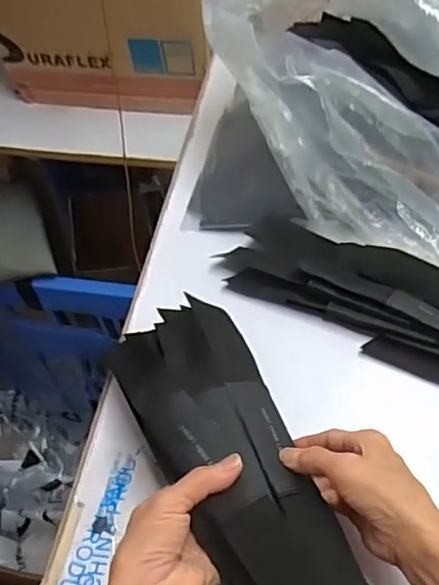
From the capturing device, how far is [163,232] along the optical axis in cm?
65.9

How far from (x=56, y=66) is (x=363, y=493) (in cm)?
77.4

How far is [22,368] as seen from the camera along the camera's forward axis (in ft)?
3.926

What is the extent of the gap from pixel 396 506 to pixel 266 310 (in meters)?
0.273

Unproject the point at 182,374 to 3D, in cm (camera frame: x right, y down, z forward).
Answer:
(-2.8, 6.6, 46.2)

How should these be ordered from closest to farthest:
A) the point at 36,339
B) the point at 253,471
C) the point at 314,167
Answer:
1. the point at 253,471
2. the point at 314,167
3. the point at 36,339

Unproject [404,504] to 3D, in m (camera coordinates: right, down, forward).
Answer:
(0.114, 0.131, 0.335)

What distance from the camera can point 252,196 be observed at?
63.5 cm

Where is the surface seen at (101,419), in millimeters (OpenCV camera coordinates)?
(-100, 112, 512)

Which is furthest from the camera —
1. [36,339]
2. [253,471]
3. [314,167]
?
[36,339]

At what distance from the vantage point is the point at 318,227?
61.2 cm

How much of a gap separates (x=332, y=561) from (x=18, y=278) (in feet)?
2.541

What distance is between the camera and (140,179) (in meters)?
1.022

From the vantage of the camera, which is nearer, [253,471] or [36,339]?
[253,471]

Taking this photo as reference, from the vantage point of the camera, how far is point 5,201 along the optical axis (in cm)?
100.7

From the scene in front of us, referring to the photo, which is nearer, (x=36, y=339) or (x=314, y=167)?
(x=314, y=167)

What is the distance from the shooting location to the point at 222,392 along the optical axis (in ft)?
1.453

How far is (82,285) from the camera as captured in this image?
1020 millimetres

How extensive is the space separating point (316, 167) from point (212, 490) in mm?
351

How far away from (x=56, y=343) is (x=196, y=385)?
0.803 m

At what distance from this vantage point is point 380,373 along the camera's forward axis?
0.522 m

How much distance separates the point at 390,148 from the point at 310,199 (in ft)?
0.300

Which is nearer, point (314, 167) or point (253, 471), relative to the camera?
point (253, 471)
